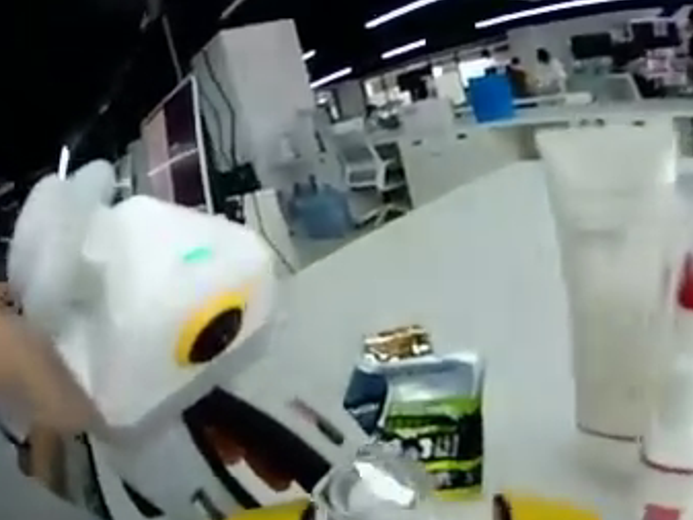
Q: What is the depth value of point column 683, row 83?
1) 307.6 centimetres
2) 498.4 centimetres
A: 1
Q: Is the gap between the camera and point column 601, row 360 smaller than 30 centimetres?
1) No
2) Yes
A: 2
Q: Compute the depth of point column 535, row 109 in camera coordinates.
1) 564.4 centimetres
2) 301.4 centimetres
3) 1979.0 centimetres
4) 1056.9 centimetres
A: 2
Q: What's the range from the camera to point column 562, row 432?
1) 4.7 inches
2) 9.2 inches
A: 2
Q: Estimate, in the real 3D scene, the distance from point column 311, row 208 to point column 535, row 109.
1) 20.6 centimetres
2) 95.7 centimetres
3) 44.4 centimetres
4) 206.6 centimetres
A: 4
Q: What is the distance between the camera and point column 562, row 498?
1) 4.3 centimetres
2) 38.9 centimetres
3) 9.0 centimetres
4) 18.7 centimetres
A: 4
